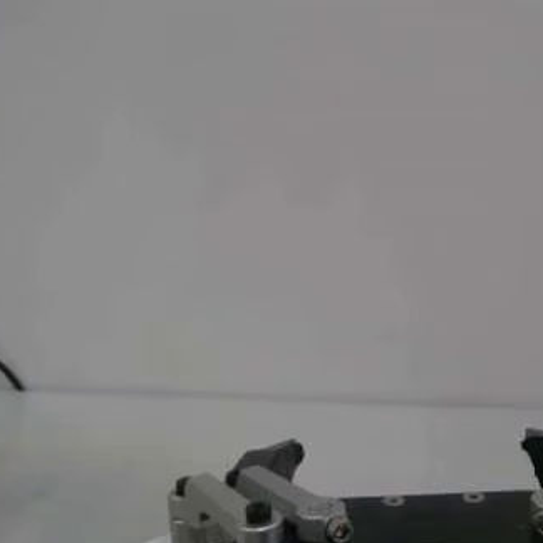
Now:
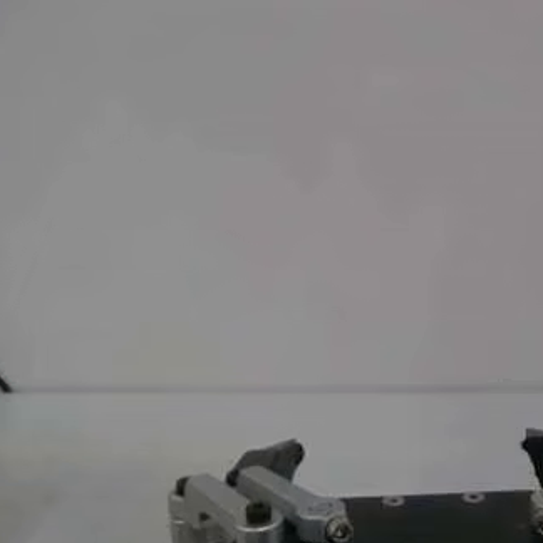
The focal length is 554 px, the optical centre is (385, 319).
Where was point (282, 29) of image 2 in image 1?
[298, 35]
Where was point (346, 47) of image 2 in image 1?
[360, 54]
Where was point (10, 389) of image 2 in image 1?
[23, 387]
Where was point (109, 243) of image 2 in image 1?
[123, 244]
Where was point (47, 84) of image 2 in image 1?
[70, 87]
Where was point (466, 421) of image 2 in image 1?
[472, 434]
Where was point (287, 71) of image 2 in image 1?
[301, 76]
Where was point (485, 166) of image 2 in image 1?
[497, 175]
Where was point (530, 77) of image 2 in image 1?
out of view
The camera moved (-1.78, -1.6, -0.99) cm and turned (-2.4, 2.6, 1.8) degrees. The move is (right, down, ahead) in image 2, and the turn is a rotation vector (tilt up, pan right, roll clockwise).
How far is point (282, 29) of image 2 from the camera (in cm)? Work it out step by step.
Same point in image 1: (298, 35)
Lens distortion: small
Without the rotation = (298, 35) rotated by (2.4, -2.6, -1.8) degrees = (260, 6)
Shift in y = 6 − 29 = -23 px
Pixels from centre = 6 − 319 = -313 px
Depth = (focal length × move down − pixels from centre × move ahead) ÷ shift = (554 × (-1.6) − (-313) × (-0.99)) ÷ (-23) = (-886.4 − 309.87) ÷ (-23) = -1196.27 ÷ (-23) = 52.0 cm
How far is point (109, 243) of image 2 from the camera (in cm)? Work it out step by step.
Same point in image 1: (123, 244)
Lens distortion: small
Without the rotation = (123, 244) rotated by (2.4, -2.6, -1.8) degrees = (87, 227)
Shift in x = 87 − 109 = -22 px
Pixels from centre = 87 − 385 = -298 px
Depth = (focal length × move right − pixels from centre × move ahead) ÷ shift = (554 × (-1.78) − (-298) × (-0.99)) ÷ (-22) = (-986.12 − 295.02) ÷ (-22) = -1281.14 ÷ (-22) = 58.2 cm
